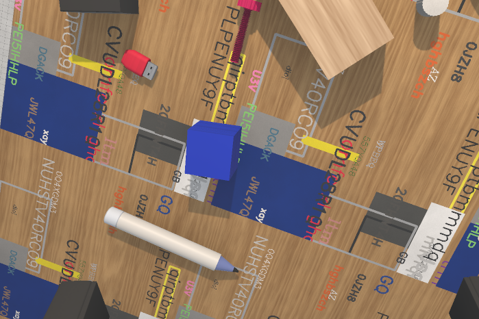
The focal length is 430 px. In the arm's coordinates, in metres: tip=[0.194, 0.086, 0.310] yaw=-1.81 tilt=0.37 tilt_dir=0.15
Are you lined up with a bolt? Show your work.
Bolt: pixel (243, 27)
Going straight down, the gripper lands at: (308, 118)
Gap right in the image ≈ -0.055 m
Gap up in the image ≈ 0.078 m
Image right, in the arm's axes = (cos(yaw), sin(yaw)) = (cos(-1.81), sin(-1.81)) = (-0.237, -0.972)
Image up, in the arm's axes = (-sin(yaw), cos(yaw)) = (0.972, -0.237)
Move = gap right · image right + gap up · image up = -0.055 · (-0.237, -0.972) + 0.078 · (0.972, -0.237) = (0.089, 0.035) m
Goal = tip + move = (0.194, 0.086) + (0.089, 0.035) = (0.283, 0.121) m
Length of the move = √(0.089² + 0.035²) = 0.096 m
Lined up (within 0.02 m)? 0.096 ≥ 0.02, so no
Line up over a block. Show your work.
Block: pixel (338, 30)
Going straight down, the gripper lands at: (308, 118)
Gap right in the image ≈ 0.021 m
Gap up in the image ≈ 0.074 m
Image right, in the arm's axes = (cos(yaw), sin(yaw)) = (cos(-1.81), sin(-1.81)) = (-0.237, -0.972)
Image up, in the arm's axes = (-sin(yaw), cos(yaw)) = (0.972, -0.237)
Move = gap right · image right + gap up · image up = 0.021 · (-0.237, -0.972) + 0.074 · (0.972, -0.237) = (0.067, -0.038) m
Goal = tip + move = (0.194, 0.086) + (0.067, -0.038) = (0.261, 0.048) m
Length of the move = √(0.067² + (-0.038)²) = 0.077 m
Lined up before the move (within 0.02 m)? 0.077 ≥ 0.02, so no
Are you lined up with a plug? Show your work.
Plug: pixel (139, 64)
Going straight down, the gripper lands at: (308, 118)
Gap right in the image ≈ -0.150 m
Gap up in the image ≈ 0.048 m
Image right, in the arm's axes = (cos(yaw), sin(yaw)) = (cos(-1.81), sin(-1.81)) = (-0.237, -0.972)
Image up, in the arm's axes = (-sin(yaw), cos(yaw)) = (0.972, -0.237)
Move = gap right · image right + gap up · image up = -0.150 · (-0.237, -0.972) + 0.048 · (0.972, -0.237) = (0.082, 0.134) m
Goal = tip + move = (0.194, 0.086) + (0.082, 0.134) = (0.276, 0.220) m
Length of the move = √(0.082² + 0.134²) = 0.157 m
Lined up (within 0.02 m)? 0.157 ≥ 0.02, so no
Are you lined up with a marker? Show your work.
Marker: pixel (167, 240)
Going straight down, the gripper lands at: (308, 118)
Gap right in the image ≈ -0.134 m
Gap up in the image ≈ -0.120 m
Image right, in the arm's axes = (cos(yaw), sin(yaw)) = (cos(-1.81), sin(-1.81)) = (-0.237, -0.972)
Image up, in the arm's axes = (-sin(yaw), cos(yaw)) = (0.972, -0.237)
Move = gap right · image right + gap up · image up = -0.134 · (-0.237, -0.972) + (-0.120) · (0.972, -0.237) = (-0.085, 0.159) m
Goal = tip + move = (0.194, 0.086) + (-0.085, 0.159) = (0.109, 0.245) m
Length of the move = √((-0.085)² + 0.159²) = 0.180 m
Lined up (within 0.02 m)? 0.180 ≥ 0.02, so no
